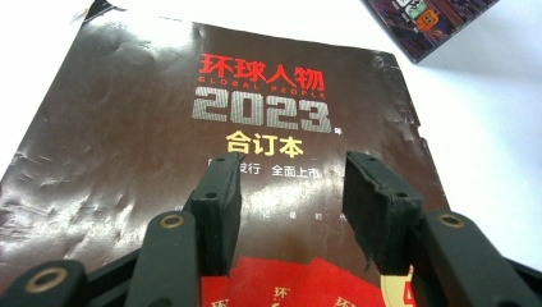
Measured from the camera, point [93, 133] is 126 mm away.
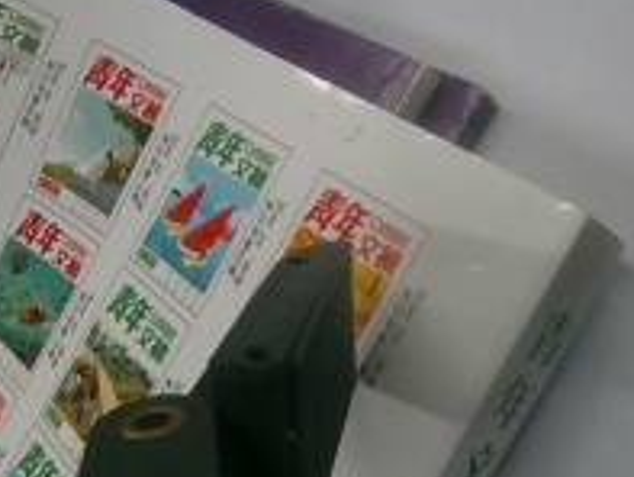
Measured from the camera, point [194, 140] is 147 mm away.
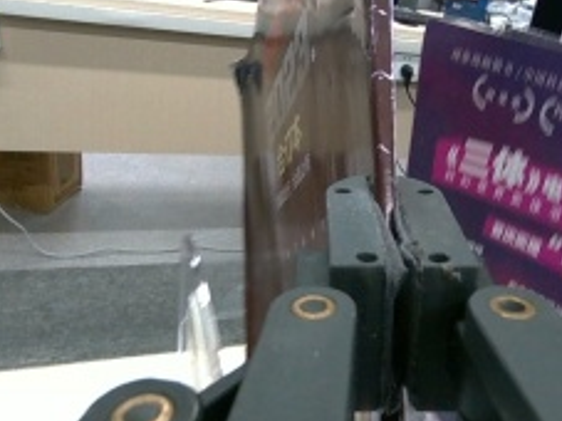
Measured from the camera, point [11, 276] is 1537 mm away.
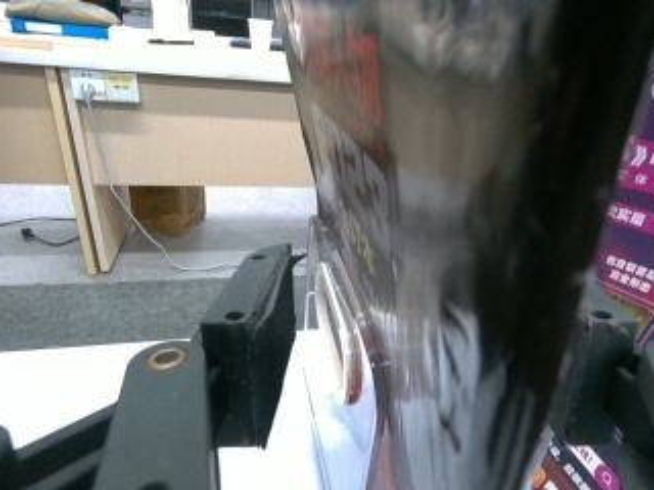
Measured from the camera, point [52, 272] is 1580 mm away.
